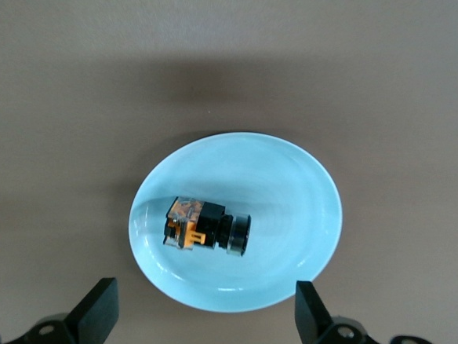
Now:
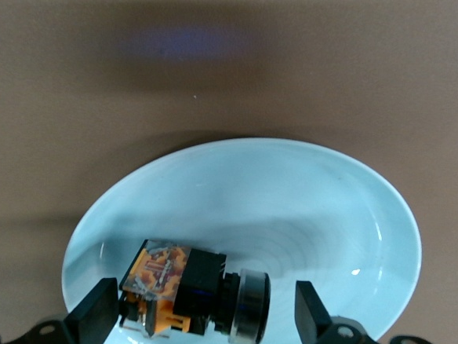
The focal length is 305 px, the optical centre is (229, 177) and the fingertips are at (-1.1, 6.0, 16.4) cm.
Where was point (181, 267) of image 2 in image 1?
[199, 209]
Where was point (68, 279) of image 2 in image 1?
[133, 217]
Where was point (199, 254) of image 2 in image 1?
[209, 204]
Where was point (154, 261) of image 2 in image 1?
[183, 206]
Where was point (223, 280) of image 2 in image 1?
[223, 217]
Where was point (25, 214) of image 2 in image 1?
[109, 179]
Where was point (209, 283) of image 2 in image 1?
[215, 216]
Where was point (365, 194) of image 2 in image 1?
[307, 170]
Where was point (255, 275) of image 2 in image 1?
[242, 216]
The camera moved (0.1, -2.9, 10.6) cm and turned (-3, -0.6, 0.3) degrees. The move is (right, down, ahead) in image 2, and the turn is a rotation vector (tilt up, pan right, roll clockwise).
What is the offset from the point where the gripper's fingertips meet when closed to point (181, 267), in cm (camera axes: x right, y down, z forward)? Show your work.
In image 1: (199, 209)
Lens distortion: small
Corrected for the turn = (199, 209) rotated by (3, 0.6, -0.3) degrees = (202, 193)
Parallax in y = 193 - 267 = -74 px
Pixels from centre = 193 - 177 = 16 px
Depth = (focal length * move down - pixels from centre * move ahead) / parallax = (305 * (-2.9) - 16 * 10.6) / (-74) = (-884.5 - 169.6) / (-74) = -1054.1 / (-74) = 14.2 cm
Right of the camera = (x - centre x) * depth / focal length = (181 - 229) * 14.2 / 305 = -2.2 cm
Down from the camera = (y - centre y) * depth / focal length = (267 - 177) * 14.2 / 305 = 4.2 cm
Offset = (right, down, depth) - fingertips = (-2.2, 4.2, 14.2) - (-1.1, 6.0, 16.4) = (-1.1, -1.8, -2.2) cm
Would the fingertips close on that exact spot? no
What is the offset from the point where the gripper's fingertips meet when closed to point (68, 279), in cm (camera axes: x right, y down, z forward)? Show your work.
In image 1: (133, 217)
Lens distortion: small
Corrected for the turn = (133, 217) rotated by (3, 0.6, -0.3) degrees = (137, 201)
Parallax in y = 201 - 279 = -78 px
Pixels from centre = 201 - 177 = 24 px
Depth = (focal length * move down - pixels from centre * move ahead) / parallax = (305 * (-2.9) - 24 * 10.6) / (-78) = (-884.5 - 254.4) / (-78) = -1138.9 / (-78) = 14.6 cm
Right of the camera = (x - centre x) * depth / focal length = (68 - 229) * 14.6 / 305 = -7.7 cm
Down from the camera = (y - centre y) * depth / focal length = (279 - 177) * 14.6 / 305 = 4.9 cm
Offset = (right, down, depth) - fingertips = (-7.7, 4.9, 14.6) - (-1.1, 6.0, 16.4) = (-6.6, -1.1, -1.8) cm
Would the fingertips close on that exact spot? no
